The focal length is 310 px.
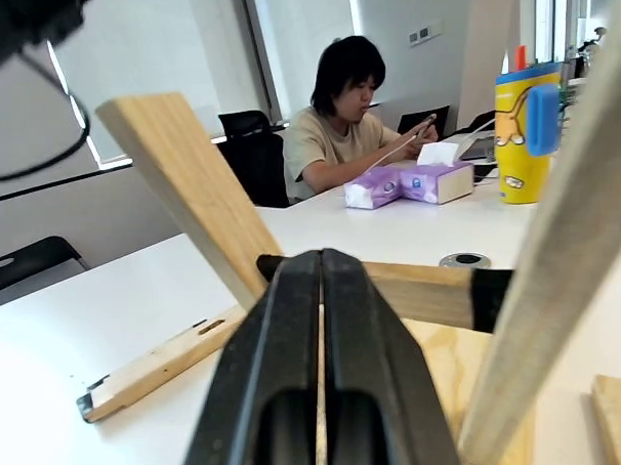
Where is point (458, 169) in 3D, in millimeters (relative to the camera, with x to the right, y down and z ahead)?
(291, -123, 618)

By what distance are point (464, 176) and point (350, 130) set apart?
72.3 centimetres

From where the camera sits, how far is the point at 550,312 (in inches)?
3.42

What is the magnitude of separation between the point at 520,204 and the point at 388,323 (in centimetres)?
57.9

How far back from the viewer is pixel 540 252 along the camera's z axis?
80 millimetres

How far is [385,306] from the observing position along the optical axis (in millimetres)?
70

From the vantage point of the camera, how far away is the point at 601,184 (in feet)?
0.221

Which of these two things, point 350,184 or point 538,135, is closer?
point 538,135

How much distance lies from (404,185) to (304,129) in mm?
552

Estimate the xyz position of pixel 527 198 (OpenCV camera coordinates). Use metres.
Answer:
(0.364, -0.057, 0.525)

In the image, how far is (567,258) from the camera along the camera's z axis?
3.06 inches

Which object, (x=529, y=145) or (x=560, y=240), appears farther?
(x=529, y=145)

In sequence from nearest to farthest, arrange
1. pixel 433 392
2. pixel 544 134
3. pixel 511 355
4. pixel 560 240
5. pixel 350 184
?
pixel 433 392
pixel 560 240
pixel 511 355
pixel 544 134
pixel 350 184

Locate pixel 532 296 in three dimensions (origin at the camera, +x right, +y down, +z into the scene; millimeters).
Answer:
(62, 18, 87)

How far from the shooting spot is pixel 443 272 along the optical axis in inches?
4.23

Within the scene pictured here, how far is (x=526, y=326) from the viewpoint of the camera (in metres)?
0.092

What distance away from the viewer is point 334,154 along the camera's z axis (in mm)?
1228

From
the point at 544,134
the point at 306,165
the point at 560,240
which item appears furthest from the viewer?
the point at 306,165

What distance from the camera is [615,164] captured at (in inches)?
2.54

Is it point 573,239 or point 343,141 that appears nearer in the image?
point 573,239

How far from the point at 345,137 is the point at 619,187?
125.1cm

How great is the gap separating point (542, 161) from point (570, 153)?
1.784 feet

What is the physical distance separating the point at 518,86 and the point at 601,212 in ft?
1.712
